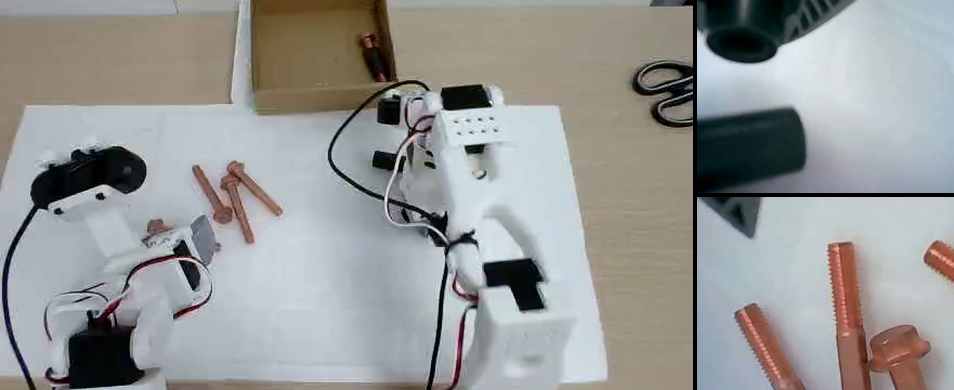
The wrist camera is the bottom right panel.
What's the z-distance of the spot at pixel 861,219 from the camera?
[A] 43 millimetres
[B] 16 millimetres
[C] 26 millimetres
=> A
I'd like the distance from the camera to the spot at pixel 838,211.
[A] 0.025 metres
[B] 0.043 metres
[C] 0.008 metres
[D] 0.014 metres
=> B
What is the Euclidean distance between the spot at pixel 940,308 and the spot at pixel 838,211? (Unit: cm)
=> 1.8 centimetres
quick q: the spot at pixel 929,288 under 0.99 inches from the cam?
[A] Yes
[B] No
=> B
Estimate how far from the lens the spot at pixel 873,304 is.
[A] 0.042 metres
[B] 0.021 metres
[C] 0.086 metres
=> A
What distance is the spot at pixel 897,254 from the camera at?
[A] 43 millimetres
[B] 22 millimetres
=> A
